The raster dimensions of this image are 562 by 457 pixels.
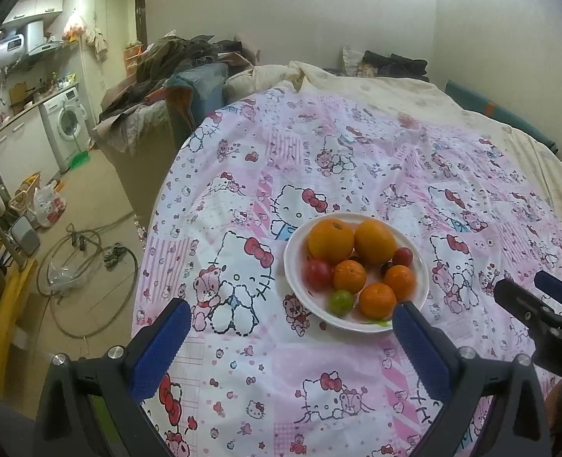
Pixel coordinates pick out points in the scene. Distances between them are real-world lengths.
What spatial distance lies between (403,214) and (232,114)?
41.7 cm

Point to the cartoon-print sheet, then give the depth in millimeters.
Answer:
[328,372], 210 millimeters

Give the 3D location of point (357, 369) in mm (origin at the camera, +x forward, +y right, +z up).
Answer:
(213, 80, -150)

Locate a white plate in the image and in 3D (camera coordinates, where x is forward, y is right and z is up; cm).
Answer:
[295,273], at (29.0, 1.8, -5.5)

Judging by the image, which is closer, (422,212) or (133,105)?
(422,212)

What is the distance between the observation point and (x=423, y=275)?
279mm

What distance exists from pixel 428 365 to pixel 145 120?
802 mm

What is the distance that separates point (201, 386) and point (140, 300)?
0.545 feet

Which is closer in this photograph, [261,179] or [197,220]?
[197,220]

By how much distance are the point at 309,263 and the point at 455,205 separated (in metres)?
0.356

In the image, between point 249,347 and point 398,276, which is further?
point 398,276

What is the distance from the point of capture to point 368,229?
30.1cm

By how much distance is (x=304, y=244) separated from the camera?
32.5 cm

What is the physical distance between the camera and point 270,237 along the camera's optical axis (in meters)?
0.336

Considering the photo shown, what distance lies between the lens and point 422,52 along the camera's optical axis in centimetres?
121.3

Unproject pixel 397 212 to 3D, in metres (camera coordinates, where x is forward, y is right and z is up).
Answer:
(0.395, 0.210, 0.029)

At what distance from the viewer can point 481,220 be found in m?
0.353

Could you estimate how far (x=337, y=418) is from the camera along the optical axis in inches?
6.72

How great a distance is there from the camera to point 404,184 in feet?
1.487
